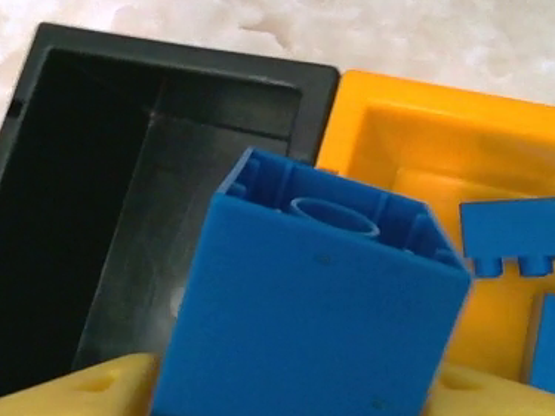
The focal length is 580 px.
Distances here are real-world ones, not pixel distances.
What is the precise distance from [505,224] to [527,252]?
1.1 centimetres

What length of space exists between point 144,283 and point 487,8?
19.4 centimetres

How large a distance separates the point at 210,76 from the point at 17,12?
195 millimetres

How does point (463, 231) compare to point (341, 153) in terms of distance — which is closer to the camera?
point (341, 153)

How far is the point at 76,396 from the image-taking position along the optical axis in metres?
0.077

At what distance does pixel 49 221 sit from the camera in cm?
23.6

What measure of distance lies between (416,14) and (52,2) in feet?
0.659

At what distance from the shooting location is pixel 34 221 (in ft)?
0.749

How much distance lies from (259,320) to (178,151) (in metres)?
0.212

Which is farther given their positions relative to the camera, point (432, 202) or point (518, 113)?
point (432, 202)

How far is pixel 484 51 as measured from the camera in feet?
0.787

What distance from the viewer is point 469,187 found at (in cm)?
22.9

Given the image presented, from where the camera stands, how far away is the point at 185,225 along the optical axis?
0.873ft

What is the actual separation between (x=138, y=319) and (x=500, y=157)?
0.170 m

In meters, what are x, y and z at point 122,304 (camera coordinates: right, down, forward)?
(-0.071, 0.044, 0.270)

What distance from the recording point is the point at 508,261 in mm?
220

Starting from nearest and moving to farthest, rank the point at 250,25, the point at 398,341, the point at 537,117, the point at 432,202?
the point at 398,341, the point at 537,117, the point at 432,202, the point at 250,25

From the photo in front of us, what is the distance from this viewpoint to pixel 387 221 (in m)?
0.086

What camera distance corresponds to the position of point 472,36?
24.2 cm

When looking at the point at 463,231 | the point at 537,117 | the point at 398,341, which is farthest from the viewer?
the point at 463,231

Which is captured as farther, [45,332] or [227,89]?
[45,332]

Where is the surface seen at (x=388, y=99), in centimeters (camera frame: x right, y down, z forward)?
(3.2, -3.1, 16.7)

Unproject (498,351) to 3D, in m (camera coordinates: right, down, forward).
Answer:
(0.081, 0.052, 0.218)
